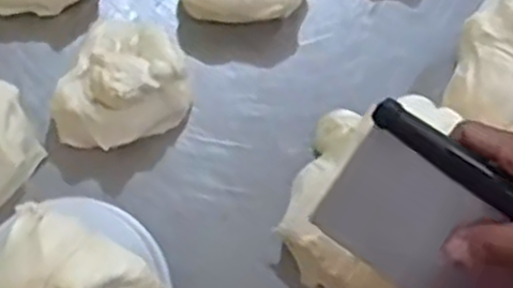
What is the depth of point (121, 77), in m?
0.57
